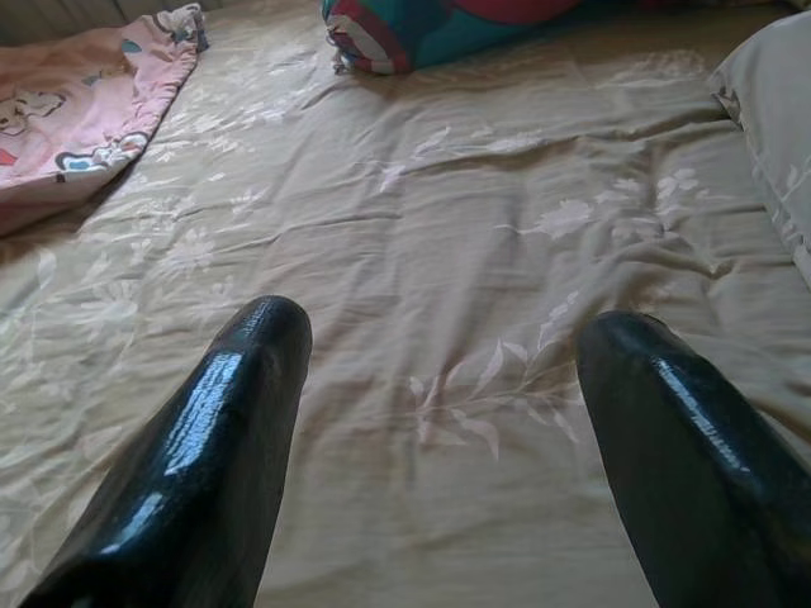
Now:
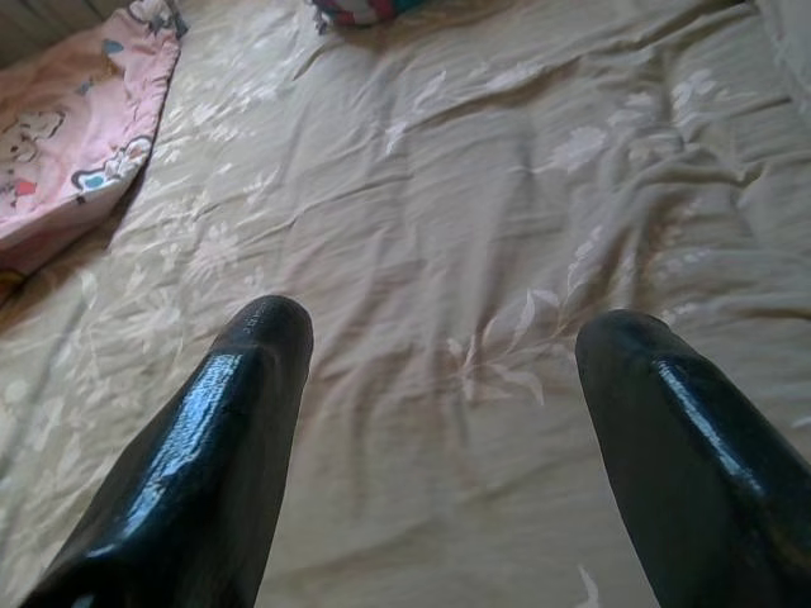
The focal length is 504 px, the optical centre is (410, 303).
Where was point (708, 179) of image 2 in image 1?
[683, 266]
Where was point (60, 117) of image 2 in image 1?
[60, 100]
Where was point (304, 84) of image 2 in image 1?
[312, 114]
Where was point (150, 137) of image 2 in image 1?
[147, 135]
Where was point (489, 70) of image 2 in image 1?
[491, 134]
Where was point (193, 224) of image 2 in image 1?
[171, 224]
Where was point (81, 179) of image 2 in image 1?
[66, 160]
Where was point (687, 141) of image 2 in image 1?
[667, 229]
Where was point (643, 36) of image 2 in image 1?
[637, 129]
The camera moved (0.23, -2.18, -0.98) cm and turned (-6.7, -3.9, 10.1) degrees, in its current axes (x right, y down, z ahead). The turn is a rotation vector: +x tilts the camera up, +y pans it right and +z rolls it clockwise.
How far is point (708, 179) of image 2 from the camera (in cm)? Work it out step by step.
Match in image 1: (683, 266)
Lens distortion: small
With the camera's turn undone = (683, 266) rotated by (6.7, 3.9, -10.1) degrees = (719, 150)
Shift in y = 150 - 179 = -29 px
Pixels from centre = 150 - 303 = -153 px
Depth = (focal length × move down - pixels from centre × move ahead) / shift = (504 × (-2.18) - (-153) × (-0.98)) / (-29) = (-1098.72 - 149.94) / (-29) = -1248.66 / (-29) = 43.1 cm
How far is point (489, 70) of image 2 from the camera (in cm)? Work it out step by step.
Match in image 1: (491, 134)
Lens distortion: small
With the camera's turn undone = (491, 134) rotated by (6.7, 3.9, -10.1) degrees = (493, 48)
Shift in y = 48 - 70 = -22 px
Pixels from centre = 48 - 303 = -255 px
Depth = (focal length × move down - pixels from centre × move ahead) / shift = (504 × (-2.18) - (-255) × (-0.98)) / (-22) = (-1098.72 - 249.9) / (-22) = -1348.62 / (-22) = 61.3 cm
